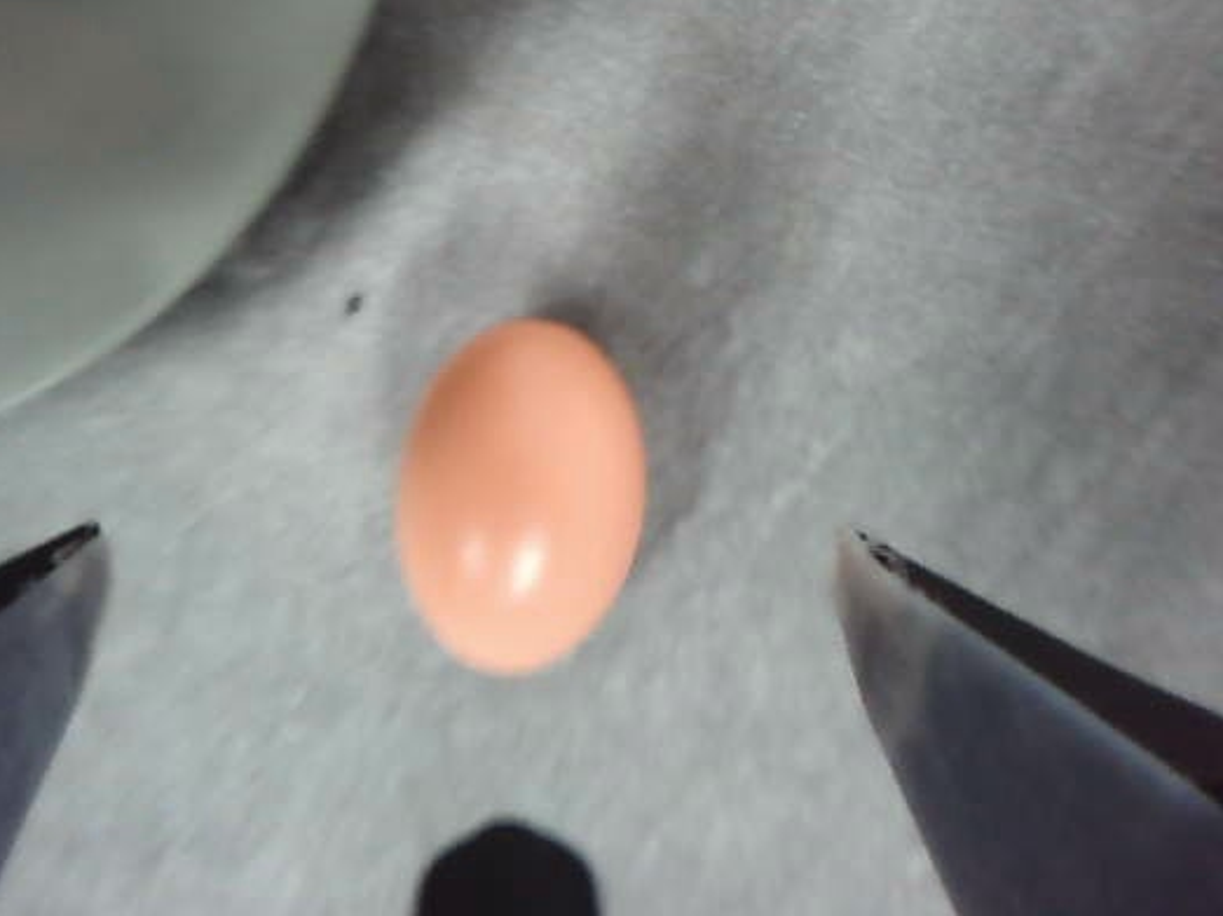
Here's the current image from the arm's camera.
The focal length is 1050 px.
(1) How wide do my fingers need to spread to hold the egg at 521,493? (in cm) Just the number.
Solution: 4.2
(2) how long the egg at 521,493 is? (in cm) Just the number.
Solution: 6.0
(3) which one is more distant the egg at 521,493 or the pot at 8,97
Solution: egg
